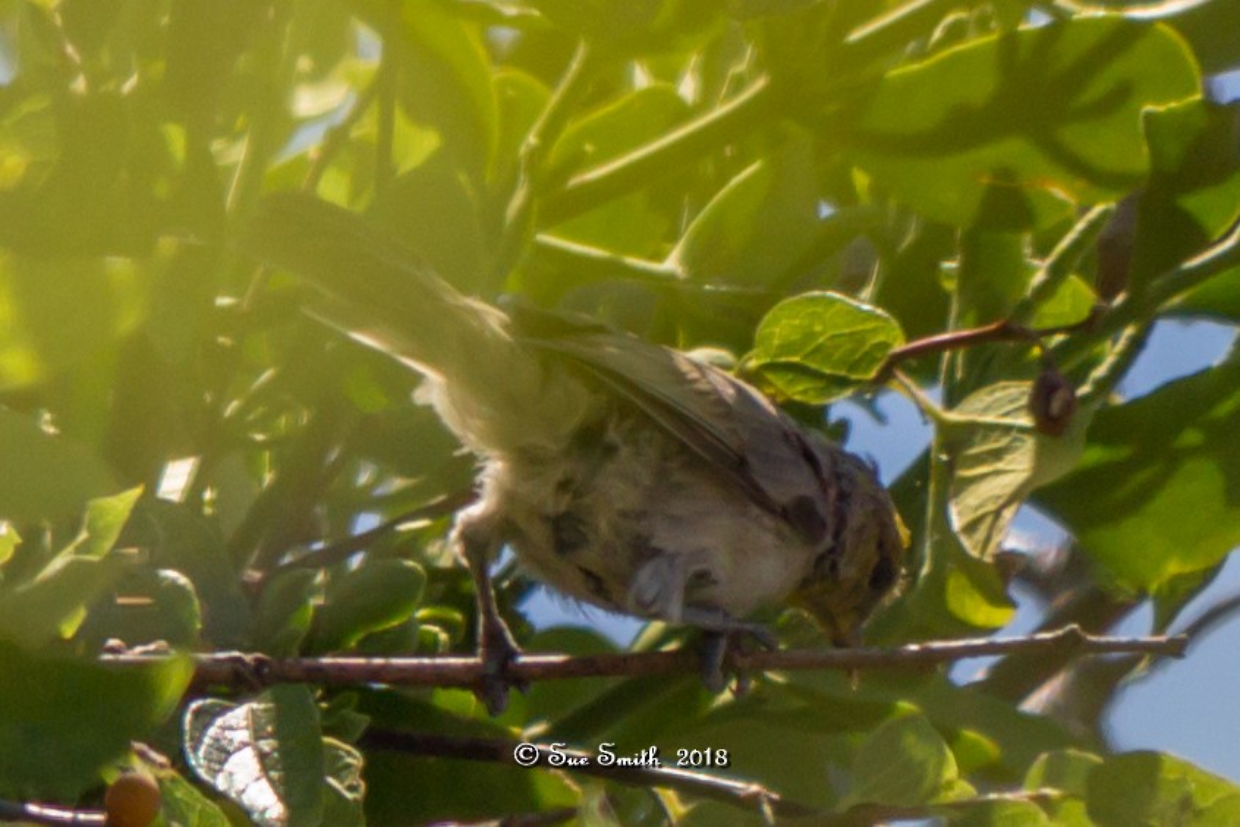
Would you mind estimating how wide the green leaf at x=1023, y=116 is in inches? 1.0 inches
For my depth test, please say which of the green leaf at x=1023, y=116 and the small bird is the farther object. the small bird
How long is the brown branch at x=629, y=663, measured along its longest visible side in inches? 4.8 inches
What depth does the camera see the brown branch at x=629, y=663 at in inches? 10.7 inches
